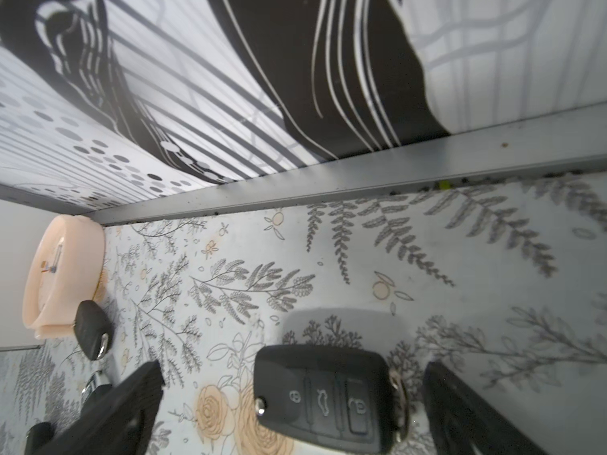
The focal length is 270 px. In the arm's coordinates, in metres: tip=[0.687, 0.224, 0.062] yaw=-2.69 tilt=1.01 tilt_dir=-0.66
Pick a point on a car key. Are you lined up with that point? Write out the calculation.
Car key: pixel (326, 402)
Spot straight below the gripper: (322, 372)
Gap right in the image ≈ 0.000 m
Gap up in the image ≈ -0.010 m
Image right, in the arm's axes = (cos(yaw), sin(yaw)) = (cos(-2.69), sin(-2.69)) = (-0.900, -0.436)
Image up, in the arm's axes = (-sin(yaw), cos(yaw)) = (0.436, -0.900)
Move = gap right * image right + gap up * image up = 0.000 * (-0.900, -0.436) + (-0.010) * (0.436, -0.900) = (-0.004, 0.009) m
New position = tip + move = (0.687, 0.224) + (-0.004, 0.009) = (0.683, 0.233) m
Length of the move = sqrt((-0.004)^2 + 0.009^2) = 0.010 m
Lined up (within 0.02 m)? 0.010 < 0.02, so yes
